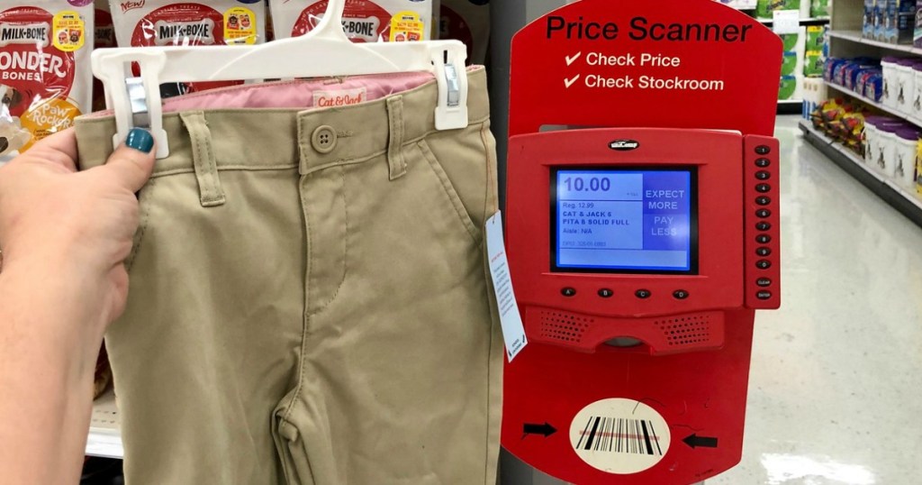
which is bigger between the price tag seen at <503, 288> and the hanger clip seen at <451, 86>
A) the hanger clip B) the price tag
-> B)
Guess the length of the pants waistband seen at <290, 132>.
A) 9.8in B) 5.8in C) 16.5in
-> A)
how wide would u say the hanger clip seen at <451, 86> is
A) 1.5in B) 0.3in C) 0.2in D) 0.7in
-> D)
Please estimate the real-world length of the belt loop seen at <203, 159>, taking its longest visible dimension.
A) 7.9in B) 3.4in C) 5.2in D) 2.2in
-> D)
For my lab report, what is the width of the belt loop seen at <203, 159>?
A) 1.0in B) 0.5in C) 2.0in D) 3.9in
-> B)
The price tag seen at <503, 288> and the pants waistband seen at <290, 132>: which is further from the camera?
A) the price tag B) the pants waistband
-> A)
